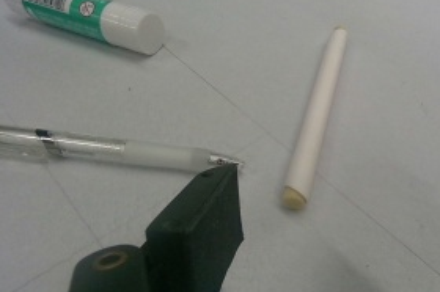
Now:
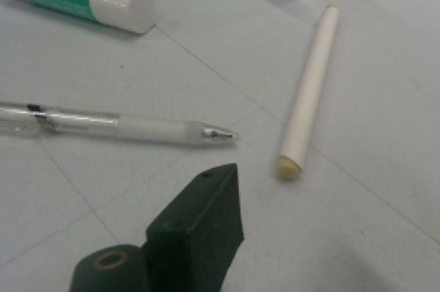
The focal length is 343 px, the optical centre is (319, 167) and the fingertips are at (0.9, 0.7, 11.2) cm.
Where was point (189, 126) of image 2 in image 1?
[195, 153]
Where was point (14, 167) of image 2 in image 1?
[20, 193]
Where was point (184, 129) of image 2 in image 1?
[190, 156]
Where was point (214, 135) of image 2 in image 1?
[220, 163]
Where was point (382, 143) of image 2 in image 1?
[388, 171]
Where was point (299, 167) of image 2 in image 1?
[304, 198]
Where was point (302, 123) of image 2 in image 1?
[309, 151]
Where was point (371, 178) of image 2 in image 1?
[377, 208]
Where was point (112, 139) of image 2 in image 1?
[118, 165]
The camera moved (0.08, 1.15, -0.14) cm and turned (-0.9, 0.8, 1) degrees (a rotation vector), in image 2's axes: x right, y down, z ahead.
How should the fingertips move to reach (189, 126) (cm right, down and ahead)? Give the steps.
Same point in image 1: (195, 153)
Lens distortion: small
With the camera's turn undone = (195, 153) rotated by (0.9, -0.8, -1) degrees = (189, 150)
Disparity in y = 150 - 126 = 24 px
Pixels from centre = 150 - 167 = -17 px
Depth = (focal length · move down - pixels from centre · move ahead) / disparity = (343 · 1.15 - (-17) · (-0.14)) / 24 = (394.45 - 2.38) / 24 = 392.07 / 24 = 16.3 cm
Right of the camera = (x - centre x) · depth / focal length = (189 - 319) · 16.3 / 343 = -6.2 cm
Down from the camera = (y - centre y) · depth / focal length = (126 - 167) · 16.3 / 343 = -1.9 cm
From the fingertips = (right, down, depth) - fingertips = (-6.2, -1.9, 16.3) - (0.9, 0.7, 11.2) = (-7.1, -2.6, 5.1) cm
If I closed now, would that point be between the fingertips? no
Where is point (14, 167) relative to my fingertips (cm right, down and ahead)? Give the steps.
Same point in image 1: (20, 193)
Lens distortion: small
With the camera's turn undone = (20, 193) rotated by (0.9, -0.8, -1) degrees = (12, 193)
Disparity in y = 193 - 167 = 26 px
Pixels from centre = 193 - 167 = 26 px
Depth = (focal length · move down - pixels from centre · move ahead) / disparity = (343 · 1.15 - 26 · (-0.14)) / 26 = (394.45 - (-3.64)) / 26 = 398.09 / 26 = 15.3 cm
Right of the camera ≈ -13.8 cm
Down from the camera ≈ 0.0 cm
From the fingertips = (right, down, depth) - fingertips = (-13.8, 0.0, 15.3) - (0.9, 0.7, 11.2) = (-14.7, -0.7, 4.1) cm
If I closed now, would that point be between the fingertips? no
